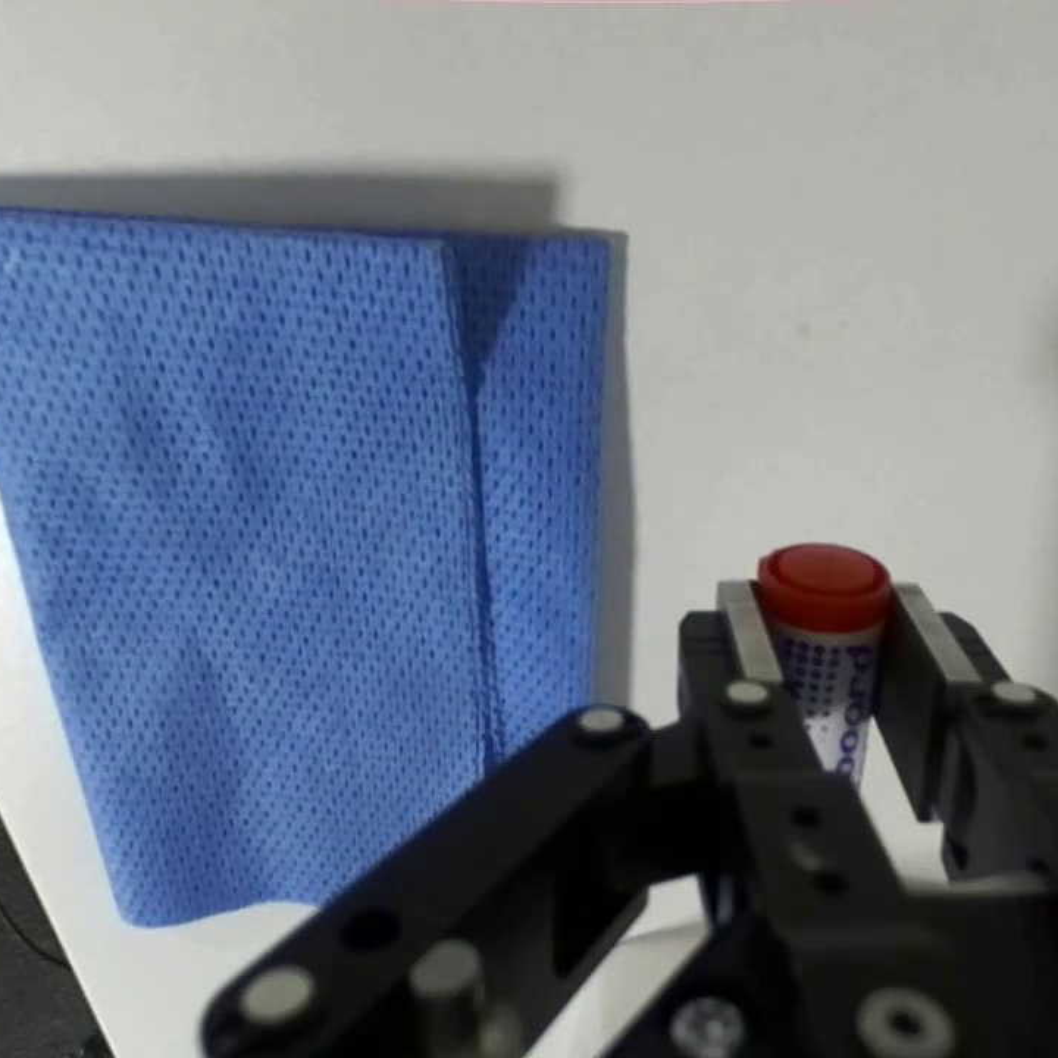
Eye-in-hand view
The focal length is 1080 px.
**Question:** To pick up the blue cloth, how wide is it across? [m] Reply in plain English.
**Answer:** Maybe 0.131 meters.

